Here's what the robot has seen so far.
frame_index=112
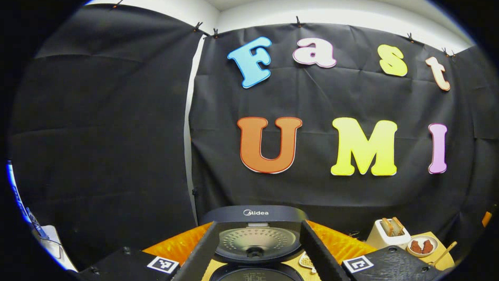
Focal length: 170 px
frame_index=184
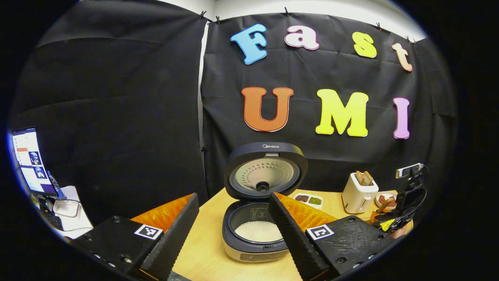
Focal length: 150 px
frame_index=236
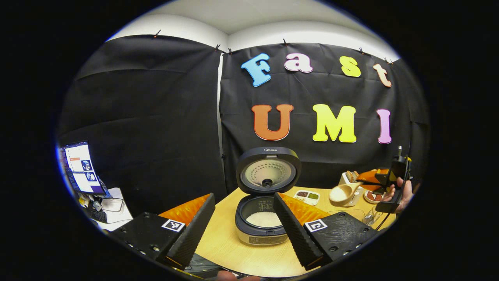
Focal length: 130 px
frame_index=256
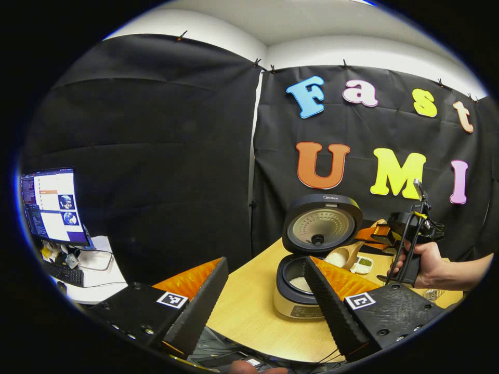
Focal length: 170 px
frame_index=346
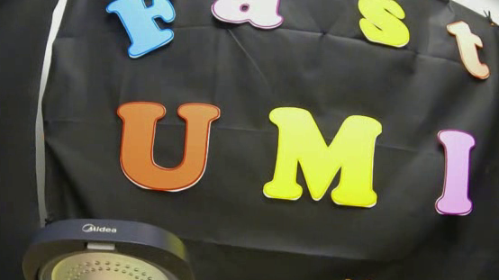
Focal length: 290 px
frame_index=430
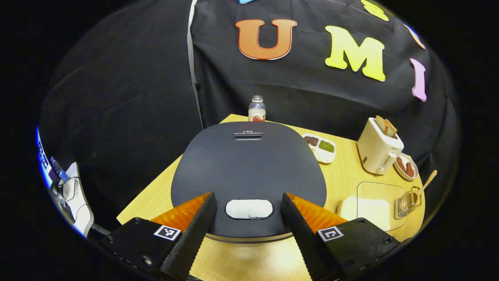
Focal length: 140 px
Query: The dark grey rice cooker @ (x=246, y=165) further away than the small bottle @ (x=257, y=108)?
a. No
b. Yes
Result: a
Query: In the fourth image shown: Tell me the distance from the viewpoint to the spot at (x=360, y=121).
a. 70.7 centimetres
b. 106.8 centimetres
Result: a
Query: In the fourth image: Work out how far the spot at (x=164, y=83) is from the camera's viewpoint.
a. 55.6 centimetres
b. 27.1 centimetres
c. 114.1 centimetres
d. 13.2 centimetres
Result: a
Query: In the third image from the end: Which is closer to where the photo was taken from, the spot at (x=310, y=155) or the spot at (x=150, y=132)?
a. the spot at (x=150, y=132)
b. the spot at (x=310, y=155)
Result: a
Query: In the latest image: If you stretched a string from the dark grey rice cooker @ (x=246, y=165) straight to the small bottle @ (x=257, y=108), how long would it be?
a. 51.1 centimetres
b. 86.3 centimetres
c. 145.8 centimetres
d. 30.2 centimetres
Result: d
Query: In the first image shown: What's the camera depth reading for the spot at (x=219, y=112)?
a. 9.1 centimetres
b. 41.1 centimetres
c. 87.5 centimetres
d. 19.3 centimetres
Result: c
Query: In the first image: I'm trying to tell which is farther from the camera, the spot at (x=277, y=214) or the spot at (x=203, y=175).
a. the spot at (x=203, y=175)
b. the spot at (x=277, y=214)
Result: a
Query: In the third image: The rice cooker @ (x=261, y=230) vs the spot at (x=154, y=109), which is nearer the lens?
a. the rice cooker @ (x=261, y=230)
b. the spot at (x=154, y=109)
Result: a
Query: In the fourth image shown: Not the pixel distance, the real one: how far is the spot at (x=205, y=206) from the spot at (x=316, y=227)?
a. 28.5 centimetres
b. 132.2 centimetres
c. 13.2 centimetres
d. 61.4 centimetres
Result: d
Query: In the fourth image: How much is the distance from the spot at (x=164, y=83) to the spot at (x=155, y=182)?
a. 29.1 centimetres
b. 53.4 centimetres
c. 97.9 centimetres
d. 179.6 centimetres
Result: b
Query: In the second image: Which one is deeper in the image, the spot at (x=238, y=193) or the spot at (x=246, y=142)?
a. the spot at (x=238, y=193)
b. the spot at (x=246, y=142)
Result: b
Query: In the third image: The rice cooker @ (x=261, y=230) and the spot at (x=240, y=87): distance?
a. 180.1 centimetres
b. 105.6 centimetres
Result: b
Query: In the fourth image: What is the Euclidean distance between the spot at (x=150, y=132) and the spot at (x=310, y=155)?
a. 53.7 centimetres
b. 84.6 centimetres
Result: b
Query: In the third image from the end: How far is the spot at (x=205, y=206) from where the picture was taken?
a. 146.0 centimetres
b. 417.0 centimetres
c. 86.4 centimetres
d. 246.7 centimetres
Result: c
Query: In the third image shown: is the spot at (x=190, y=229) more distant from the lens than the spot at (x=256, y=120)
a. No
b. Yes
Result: a
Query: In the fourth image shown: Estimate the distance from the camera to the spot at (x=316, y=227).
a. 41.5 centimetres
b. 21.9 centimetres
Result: a
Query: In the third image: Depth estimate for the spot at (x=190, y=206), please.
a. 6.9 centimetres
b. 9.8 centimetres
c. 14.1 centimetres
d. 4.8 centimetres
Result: b
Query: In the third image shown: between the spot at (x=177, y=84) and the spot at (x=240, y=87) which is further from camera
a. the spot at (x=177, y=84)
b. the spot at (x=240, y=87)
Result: b
